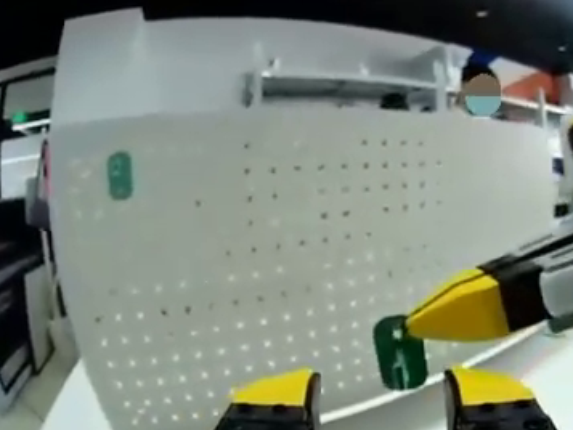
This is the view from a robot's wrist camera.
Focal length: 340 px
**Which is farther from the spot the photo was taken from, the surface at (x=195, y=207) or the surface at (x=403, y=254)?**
surface at (x=403, y=254)

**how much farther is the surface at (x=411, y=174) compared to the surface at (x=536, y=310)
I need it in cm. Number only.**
26.8

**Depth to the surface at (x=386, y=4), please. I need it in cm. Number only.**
249.9

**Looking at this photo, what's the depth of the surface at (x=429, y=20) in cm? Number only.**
268.7

